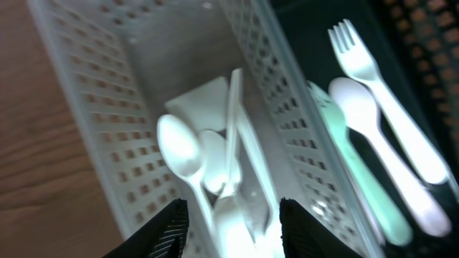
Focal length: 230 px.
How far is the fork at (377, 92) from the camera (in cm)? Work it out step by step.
Physical size: about 16.4 cm
Opposite edges: (333, 27), (439, 183)
Size in the image = sqrt((439 - 333)^2 + (183 - 27)^2) = 189 px
Distance = focal length * physical size / size in the image = 230 * 16.4 / 189 = 20.0 cm
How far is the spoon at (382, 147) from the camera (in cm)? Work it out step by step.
Physical size: about 16.0 cm
Opposite edges: (340, 79), (438, 236)
Size in the image = sqrt((438 - 340)^2 + (236 - 79)^2) = 185 px
Distance = focal length * physical size / size in the image = 230 * 16.0 / 185 = 19.9 cm
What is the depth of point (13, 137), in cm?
22.4
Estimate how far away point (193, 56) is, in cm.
21.2
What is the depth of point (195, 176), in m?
0.20
